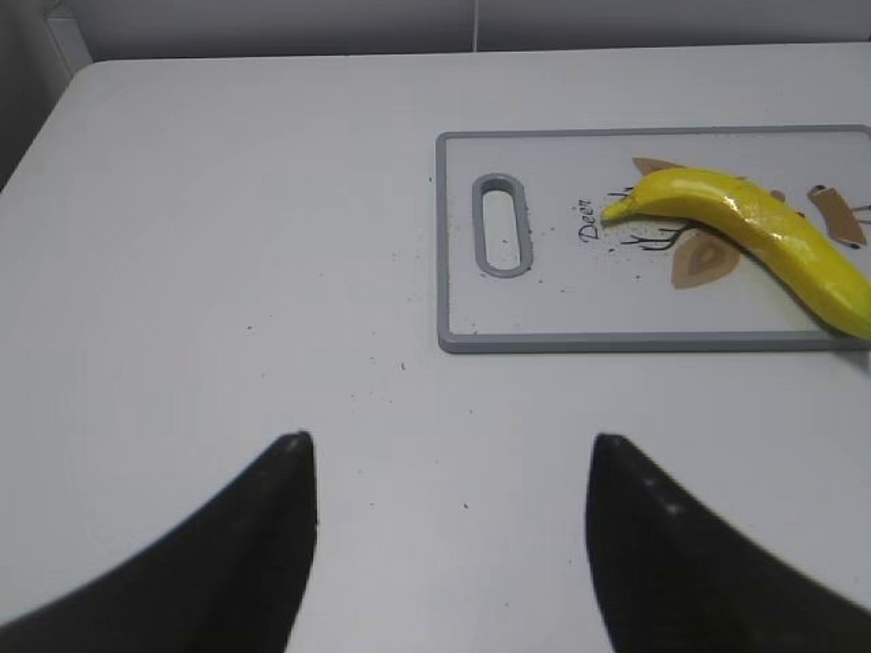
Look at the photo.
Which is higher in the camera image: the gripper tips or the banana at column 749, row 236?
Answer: the banana at column 749, row 236
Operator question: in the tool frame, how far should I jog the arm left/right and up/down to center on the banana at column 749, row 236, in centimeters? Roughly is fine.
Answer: 20cm to the right, then 4cm down
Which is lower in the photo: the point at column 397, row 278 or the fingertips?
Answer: the fingertips
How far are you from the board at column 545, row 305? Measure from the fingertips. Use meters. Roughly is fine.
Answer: 0.33m
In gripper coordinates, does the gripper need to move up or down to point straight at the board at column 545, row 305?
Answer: down
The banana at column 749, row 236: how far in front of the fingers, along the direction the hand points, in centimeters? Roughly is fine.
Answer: 34cm
